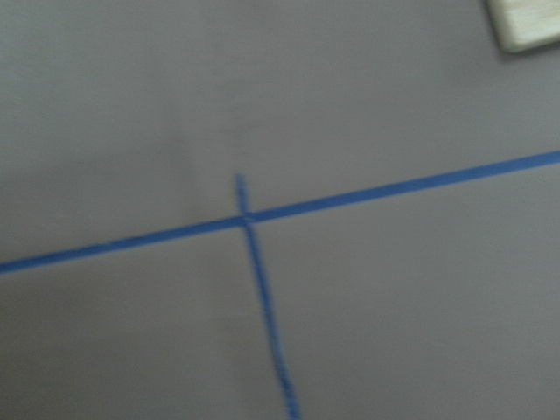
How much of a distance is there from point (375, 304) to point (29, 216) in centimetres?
31.8

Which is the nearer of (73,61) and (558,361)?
(558,361)

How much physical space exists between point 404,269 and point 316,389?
0.128 meters

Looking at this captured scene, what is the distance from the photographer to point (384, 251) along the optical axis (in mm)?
341

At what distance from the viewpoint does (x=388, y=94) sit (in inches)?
13.27

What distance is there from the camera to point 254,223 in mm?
350

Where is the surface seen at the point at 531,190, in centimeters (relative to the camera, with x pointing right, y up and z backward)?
(20.4, 1.8, -33.0)

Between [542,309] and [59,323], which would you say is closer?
[542,309]

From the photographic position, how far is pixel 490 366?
13.27 inches

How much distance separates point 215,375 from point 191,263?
0.101 metres

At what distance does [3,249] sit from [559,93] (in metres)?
0.497

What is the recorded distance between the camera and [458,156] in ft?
1.095

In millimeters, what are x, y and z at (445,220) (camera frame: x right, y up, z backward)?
(137, -6, -336)

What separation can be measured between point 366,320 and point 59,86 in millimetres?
338

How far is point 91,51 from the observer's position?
1.172ft

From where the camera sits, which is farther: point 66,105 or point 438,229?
point 66,105

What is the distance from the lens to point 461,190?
0.334m

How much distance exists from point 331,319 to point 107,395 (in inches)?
8.41

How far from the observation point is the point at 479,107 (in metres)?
0.331

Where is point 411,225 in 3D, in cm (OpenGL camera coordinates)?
(10.9, -1.1, -33.9)

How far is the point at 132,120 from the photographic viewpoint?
0.356 meters
